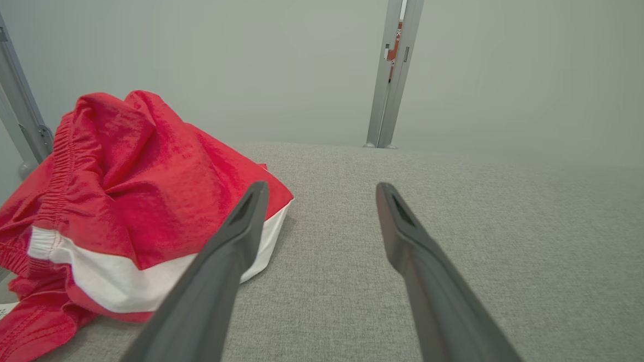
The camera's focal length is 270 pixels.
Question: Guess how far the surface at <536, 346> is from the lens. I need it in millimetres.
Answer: It's about 190 mm away.

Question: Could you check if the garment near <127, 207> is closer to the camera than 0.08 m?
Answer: no

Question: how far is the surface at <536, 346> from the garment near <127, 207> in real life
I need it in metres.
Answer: That's roughly 0.313 m.

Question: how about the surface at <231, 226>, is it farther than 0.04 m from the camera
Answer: yes

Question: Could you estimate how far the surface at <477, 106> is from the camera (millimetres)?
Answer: Around 712 mm.

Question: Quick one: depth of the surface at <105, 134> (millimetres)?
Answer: 195 mm.

